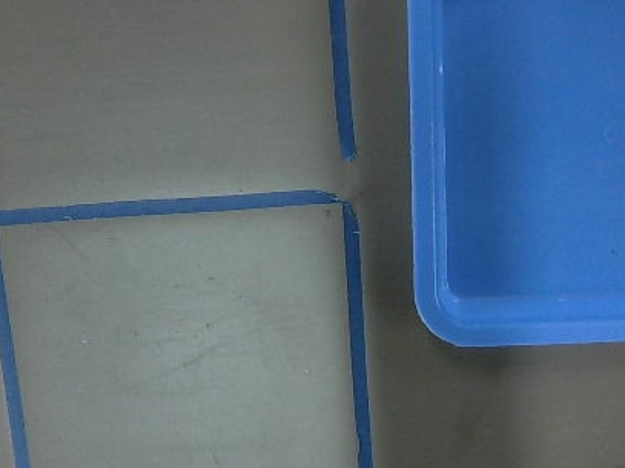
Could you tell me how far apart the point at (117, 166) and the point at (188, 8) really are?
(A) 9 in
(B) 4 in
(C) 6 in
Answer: (B) 4 in
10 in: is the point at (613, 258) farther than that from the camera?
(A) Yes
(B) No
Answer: (A) Yes
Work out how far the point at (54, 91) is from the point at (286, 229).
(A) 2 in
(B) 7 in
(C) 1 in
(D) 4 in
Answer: (B) 7 in
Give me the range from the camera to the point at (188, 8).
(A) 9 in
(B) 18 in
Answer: (B) 18 in
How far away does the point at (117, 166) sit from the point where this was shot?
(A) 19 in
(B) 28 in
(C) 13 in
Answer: (A) 19 in
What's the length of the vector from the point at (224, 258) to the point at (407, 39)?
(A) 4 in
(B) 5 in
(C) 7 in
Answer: (C) 7 in
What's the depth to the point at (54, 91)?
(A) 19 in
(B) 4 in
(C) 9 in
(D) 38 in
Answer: (A) 19 in
